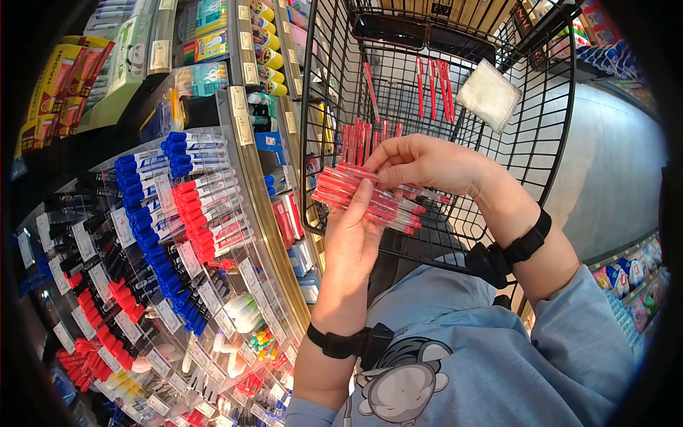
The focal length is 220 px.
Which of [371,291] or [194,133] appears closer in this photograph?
[194,133]

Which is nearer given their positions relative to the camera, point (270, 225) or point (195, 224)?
point (195, 224)

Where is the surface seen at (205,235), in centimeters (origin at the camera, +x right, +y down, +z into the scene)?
(-24.1, 3.3, 32.6)

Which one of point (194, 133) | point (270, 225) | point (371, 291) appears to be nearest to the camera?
point (194, 133)

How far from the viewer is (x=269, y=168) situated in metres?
0.621

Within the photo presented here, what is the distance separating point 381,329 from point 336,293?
8.1cm

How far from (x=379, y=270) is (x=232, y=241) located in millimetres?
514

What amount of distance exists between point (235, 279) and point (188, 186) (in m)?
0.233

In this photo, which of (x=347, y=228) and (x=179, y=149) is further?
(x=179, y=149)

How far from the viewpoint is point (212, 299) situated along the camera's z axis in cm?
35.8

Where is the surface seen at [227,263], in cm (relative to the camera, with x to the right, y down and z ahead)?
(-22.1, 9.0, 37.0)

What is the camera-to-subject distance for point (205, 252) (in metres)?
0.344

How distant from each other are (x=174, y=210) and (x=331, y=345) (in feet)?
1.132

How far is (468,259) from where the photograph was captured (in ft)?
0.750

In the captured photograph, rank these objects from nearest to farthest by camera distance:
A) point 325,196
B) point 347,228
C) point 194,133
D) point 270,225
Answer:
point 347,228 → point 325,196 → point 194,133 → point 270,225

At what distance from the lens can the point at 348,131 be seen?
445 mm

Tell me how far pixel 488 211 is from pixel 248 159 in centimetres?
44.7

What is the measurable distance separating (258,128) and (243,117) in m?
0.189

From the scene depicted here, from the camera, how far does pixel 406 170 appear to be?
21.6 centimetres

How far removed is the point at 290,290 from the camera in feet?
1.724

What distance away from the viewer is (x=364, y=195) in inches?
9.84

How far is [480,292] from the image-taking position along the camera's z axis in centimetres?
32.2

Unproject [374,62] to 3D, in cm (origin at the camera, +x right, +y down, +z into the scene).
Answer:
(15.0, -73.3, 84.4)
